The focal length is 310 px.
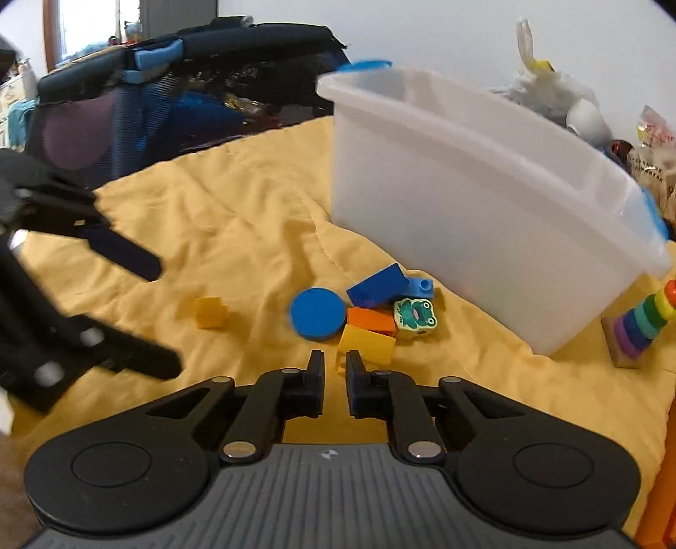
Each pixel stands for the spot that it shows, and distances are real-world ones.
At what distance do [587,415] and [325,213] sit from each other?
28.4cm

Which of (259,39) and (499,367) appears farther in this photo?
(259,39)

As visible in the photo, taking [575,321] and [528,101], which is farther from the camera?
[528,101]

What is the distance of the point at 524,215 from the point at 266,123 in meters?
0.821

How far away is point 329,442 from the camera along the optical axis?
0.159 m

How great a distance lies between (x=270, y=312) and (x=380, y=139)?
0.136 metres

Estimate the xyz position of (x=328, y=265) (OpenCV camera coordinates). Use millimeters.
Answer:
(-6, -15, 240)

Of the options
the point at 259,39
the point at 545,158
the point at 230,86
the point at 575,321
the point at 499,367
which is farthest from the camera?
the point at 230,86

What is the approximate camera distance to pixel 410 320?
7.97 inches

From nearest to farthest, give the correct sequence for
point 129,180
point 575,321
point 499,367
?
point 575,321
point 499,367
point 129,180

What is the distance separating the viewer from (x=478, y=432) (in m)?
0.058

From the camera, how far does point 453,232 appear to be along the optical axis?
198mm

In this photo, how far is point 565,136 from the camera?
0.212m

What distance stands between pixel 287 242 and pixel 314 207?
0.207ft

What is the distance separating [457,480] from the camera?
0.045 meters

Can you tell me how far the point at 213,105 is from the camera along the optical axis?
67.8 centimetres

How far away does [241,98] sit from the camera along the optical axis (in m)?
0.797

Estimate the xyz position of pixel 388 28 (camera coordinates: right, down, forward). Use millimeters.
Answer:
(157, -766, 696)

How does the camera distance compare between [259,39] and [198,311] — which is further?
[259,39]

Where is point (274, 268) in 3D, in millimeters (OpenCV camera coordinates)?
(-44, -12, 226)

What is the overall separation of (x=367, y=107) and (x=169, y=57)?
40.1cm

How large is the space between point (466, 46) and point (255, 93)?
63.6cm

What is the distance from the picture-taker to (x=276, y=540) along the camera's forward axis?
0.033 metres
